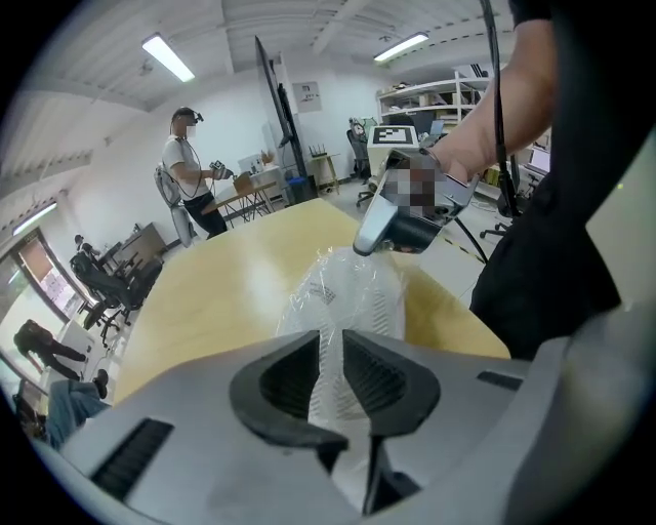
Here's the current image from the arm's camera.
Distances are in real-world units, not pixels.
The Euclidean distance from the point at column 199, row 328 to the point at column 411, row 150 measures 0.39 m.
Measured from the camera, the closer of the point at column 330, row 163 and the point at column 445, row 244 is the point at column 445, row 244.
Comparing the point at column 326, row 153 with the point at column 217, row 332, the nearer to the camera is the point at column 217, row 332.
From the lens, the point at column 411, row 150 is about 0.15 m away.
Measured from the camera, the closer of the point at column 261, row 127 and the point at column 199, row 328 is the point at column 199, row 328.
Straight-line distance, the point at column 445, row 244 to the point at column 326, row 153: 2.75 m.
